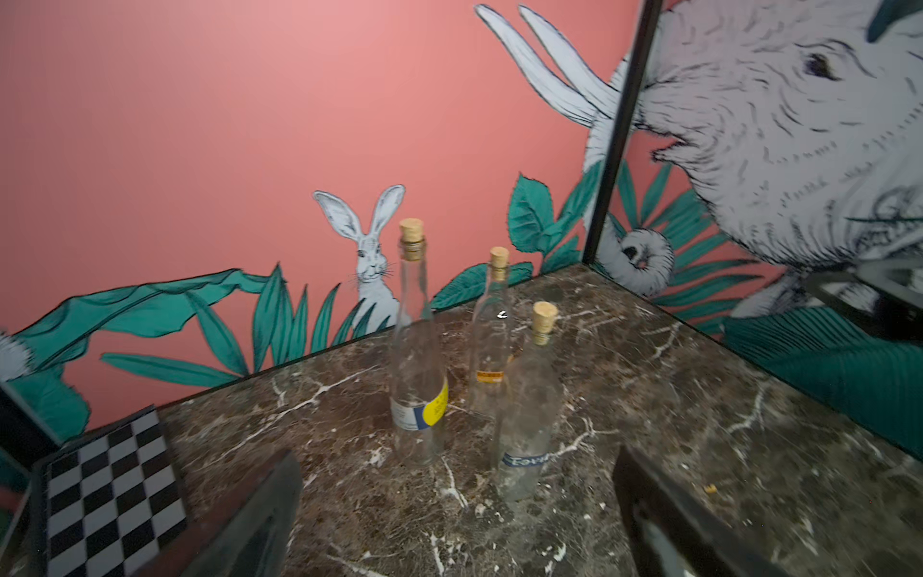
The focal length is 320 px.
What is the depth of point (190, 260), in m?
0.489
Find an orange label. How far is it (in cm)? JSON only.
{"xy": [485, 375], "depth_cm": 47.3}
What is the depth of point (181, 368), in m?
0.546
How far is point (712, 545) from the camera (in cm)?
5.8
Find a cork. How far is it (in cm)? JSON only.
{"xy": [411, 225], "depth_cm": 30.8}
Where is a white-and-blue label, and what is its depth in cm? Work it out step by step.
Position in the image: (514, 461)
Opposite edges: (502, 460), (547, 460)
Apparent size = 547 - 502 = 45 px
Actual size ≈ 5.4 cm
Depth = focal length × actual size / apparent size = 320 × 5.4 / 45 = 38.4 cm
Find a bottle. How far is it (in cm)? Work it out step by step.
Position in the image: (418, 369)
Opposite edges: (392, 342), (438, 342)
Apparent size = 438 - 392 = 46 px
Actual size ≈ 5.4 cm
Depth = focal length × actual size / apparent size = 320 × 5.4 / 46 = 37.6 cm
